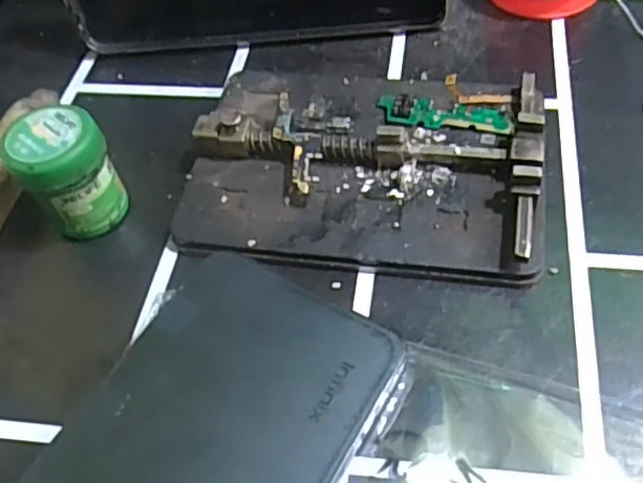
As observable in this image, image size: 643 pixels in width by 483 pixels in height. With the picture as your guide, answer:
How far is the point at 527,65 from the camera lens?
0.897ft

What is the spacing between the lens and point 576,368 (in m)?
0.19

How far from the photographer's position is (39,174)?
0.696 ft

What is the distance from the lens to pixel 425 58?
283mm

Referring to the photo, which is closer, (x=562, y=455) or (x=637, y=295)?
(x=562, y=455)

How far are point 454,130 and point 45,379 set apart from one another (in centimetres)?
16.5

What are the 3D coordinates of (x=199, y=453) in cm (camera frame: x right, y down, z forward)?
(-3.3, 5.8, 18.0)

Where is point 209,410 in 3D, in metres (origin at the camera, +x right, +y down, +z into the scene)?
(-0.032, 0.048, 0.187)

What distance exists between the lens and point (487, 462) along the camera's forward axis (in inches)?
7.06

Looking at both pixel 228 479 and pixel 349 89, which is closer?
pixel 228 479

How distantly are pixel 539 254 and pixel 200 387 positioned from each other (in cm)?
11.5

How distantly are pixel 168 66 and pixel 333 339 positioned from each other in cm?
16.5

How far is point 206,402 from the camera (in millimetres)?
188

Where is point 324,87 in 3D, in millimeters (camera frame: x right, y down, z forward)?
(1, -63, 266)

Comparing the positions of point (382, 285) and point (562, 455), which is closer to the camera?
point (562, 455)

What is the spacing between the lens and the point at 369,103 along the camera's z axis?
0.26m

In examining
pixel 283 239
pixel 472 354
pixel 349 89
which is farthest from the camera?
pixel 349 89

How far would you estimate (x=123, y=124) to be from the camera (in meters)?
0.28

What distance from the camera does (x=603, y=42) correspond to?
10.83 inches

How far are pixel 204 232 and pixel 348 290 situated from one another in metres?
0.06

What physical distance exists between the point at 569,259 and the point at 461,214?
39 millimetres

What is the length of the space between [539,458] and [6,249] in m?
0.20

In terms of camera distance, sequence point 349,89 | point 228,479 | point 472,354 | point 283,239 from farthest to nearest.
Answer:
1. point 349,89
2. point 283,239
3. point 472,354
4. point 228,479
